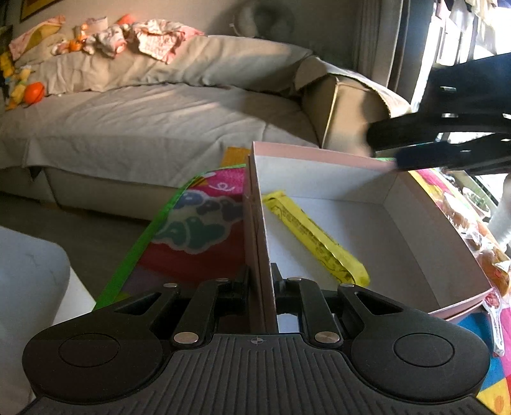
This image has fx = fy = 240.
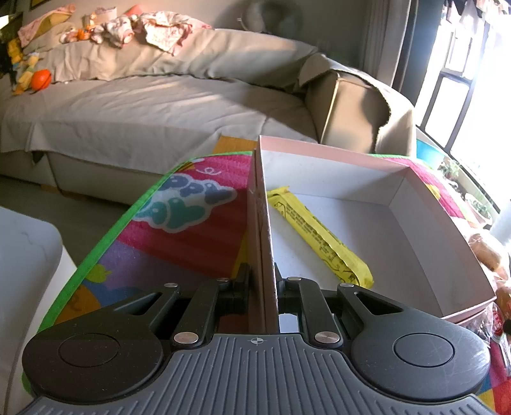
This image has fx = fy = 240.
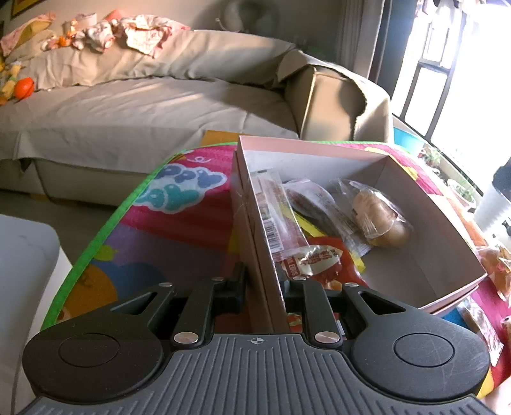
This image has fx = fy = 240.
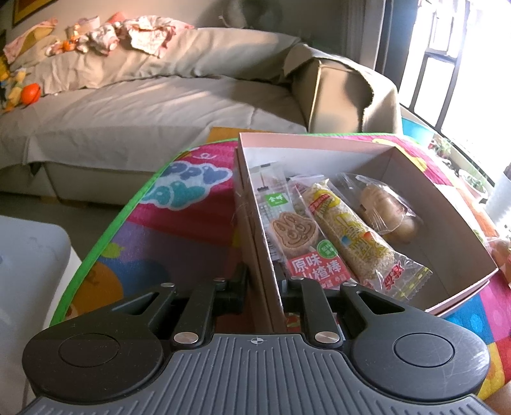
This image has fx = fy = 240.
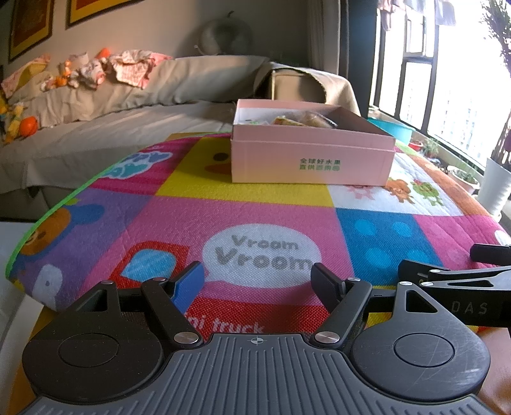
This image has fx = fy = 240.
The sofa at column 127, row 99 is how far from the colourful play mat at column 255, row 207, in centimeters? The distance from the colourful play mat at column 255, row 207 to the sofa at column 127, row 99 is 132.0cm.
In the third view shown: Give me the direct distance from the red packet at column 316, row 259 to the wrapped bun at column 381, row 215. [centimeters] The vector from the red packet at column 316, row 259 to the wrapped bun at column 381, row 215 has a length of 8.8cm.
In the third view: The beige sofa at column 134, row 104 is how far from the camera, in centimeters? The beige sofa at column 134, row 104 has a depth from the camera of 65.5cm.
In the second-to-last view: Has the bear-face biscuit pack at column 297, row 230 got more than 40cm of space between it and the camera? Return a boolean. False
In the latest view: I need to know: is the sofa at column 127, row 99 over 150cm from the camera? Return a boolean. False
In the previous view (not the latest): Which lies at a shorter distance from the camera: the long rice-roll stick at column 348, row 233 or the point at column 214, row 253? Checking the long rice-roll stick at column 348, row 233 against the point at column 214, row 253, the one with less depth is the long rice-roll stick at column 348, row 233.
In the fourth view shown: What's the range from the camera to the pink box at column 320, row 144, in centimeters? The distance between the lens and the pink box at column 320, row 144 is 23.1cm.
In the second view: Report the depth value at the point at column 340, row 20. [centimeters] The distance between the lens and the point at column 340, row 20 is 87.5cm.
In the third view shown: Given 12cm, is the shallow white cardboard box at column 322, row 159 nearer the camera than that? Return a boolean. False
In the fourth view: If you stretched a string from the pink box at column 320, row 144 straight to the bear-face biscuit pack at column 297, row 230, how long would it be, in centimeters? The segment joining the pink box at column 320, row 144 and the bear-face biscuit pack at column 297, row 230 has a length of 11.0cm.
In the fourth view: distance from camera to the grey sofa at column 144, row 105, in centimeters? As far as I can tell, the grey sofa at column 144, row 105 is 66.8cm from the camera.
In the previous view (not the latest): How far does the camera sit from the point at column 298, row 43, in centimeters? The estimated depth of the point at column 298, row 43 from the camera is 93.0cm.
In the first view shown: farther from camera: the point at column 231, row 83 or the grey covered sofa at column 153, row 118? Out of the point at column 231, row 83 and the grey covered sofa at column 153, row 118, the one further from the camera is the point at column 231, row 83.
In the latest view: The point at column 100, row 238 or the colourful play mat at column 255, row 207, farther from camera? Between the point at column 100, row 238 and the colourful play mat at column 255, row 207, the greater distance from the camera belongs to the colourful play mat at column 255, row 207.
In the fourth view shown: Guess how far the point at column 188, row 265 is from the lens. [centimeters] The camera is separated from the point at column 188, row 265 by 17.5cm.
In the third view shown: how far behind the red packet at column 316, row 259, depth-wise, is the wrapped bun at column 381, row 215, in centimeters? The additional distance from the camera to the wrapped bun at column 381, row 215, beyond the red packet at column 316, row 259, is 4.1cm.
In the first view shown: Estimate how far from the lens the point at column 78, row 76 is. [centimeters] The distance between the camera and the point at column 78, row 76 comes out to 92.5cm.
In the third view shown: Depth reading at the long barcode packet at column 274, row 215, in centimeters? Seen from the camera, the long barcode packet at column 274, row 215 lies at a depth of 18.5cm.
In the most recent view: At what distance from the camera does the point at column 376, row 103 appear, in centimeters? The distance between the camera and the point at column 376, row 103 comes out to 324.6cm.
